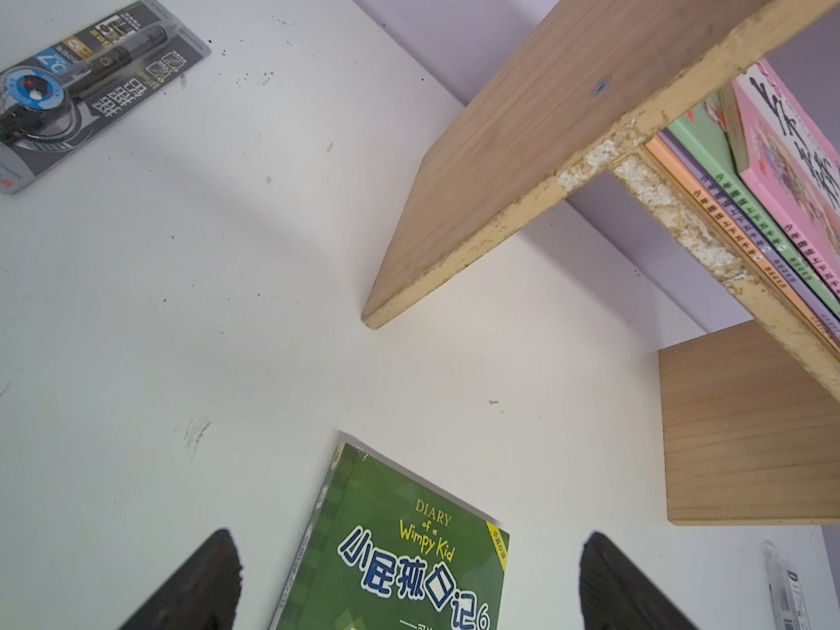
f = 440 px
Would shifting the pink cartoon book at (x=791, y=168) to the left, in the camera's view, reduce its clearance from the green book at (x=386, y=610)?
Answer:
yes
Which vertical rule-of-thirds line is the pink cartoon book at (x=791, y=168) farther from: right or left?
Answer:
left
